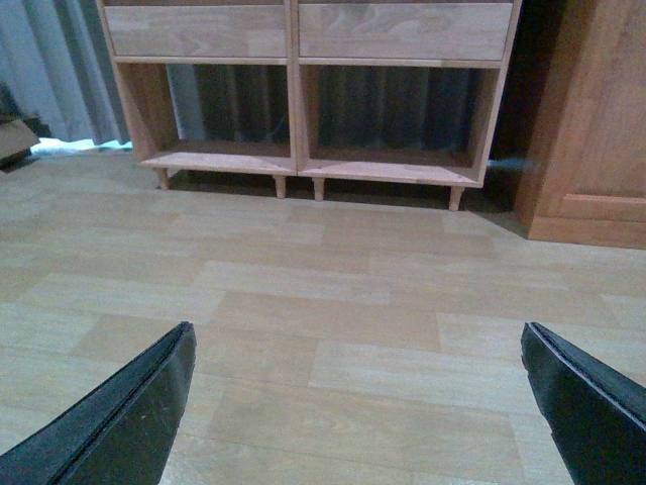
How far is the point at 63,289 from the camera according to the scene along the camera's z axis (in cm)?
95.5

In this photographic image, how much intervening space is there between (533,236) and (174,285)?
1.002 metres

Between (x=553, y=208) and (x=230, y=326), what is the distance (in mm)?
920

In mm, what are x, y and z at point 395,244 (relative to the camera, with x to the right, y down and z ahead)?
(204, -8, 1133)

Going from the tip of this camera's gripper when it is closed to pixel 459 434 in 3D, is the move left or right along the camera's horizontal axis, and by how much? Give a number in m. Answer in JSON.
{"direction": "right", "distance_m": 0.213}

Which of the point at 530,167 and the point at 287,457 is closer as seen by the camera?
the point at 287,457

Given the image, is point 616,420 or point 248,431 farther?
point 248,431

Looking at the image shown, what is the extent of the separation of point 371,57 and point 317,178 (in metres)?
0.414

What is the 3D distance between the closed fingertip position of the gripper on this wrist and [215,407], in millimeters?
667

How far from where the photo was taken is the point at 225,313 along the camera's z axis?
0.893 meters

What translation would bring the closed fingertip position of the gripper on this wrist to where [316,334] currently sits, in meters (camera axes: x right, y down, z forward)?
(-0.021, 0.161, 0.740)

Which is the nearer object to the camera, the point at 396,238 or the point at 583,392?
the point at 583,392

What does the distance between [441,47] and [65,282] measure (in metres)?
1.122

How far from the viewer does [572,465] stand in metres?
0.084

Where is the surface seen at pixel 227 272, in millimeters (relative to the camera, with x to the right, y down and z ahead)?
(-243, 65, 1027)

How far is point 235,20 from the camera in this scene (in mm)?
1094

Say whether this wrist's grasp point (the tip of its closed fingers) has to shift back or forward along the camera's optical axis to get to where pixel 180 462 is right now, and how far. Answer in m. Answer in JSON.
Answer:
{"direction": "forward", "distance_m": 0.505}

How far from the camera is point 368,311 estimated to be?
902 mm

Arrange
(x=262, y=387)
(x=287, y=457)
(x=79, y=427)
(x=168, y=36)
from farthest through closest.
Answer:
(x=168, y=36) > (x=262, y=387) > (x=287, y=457) > (x=79, y=427)

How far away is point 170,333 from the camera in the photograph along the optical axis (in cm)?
9.2

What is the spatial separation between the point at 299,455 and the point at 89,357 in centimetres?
46.3

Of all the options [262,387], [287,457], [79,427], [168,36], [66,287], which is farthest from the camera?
[168,36]

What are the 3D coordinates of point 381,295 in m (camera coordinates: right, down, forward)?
(0.138, 0.115, 0.951)

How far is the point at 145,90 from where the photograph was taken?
1.370 metres

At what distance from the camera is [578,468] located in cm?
8.2

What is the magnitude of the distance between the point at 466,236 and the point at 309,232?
45.8 centimetres

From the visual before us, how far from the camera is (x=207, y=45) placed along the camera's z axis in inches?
45.17
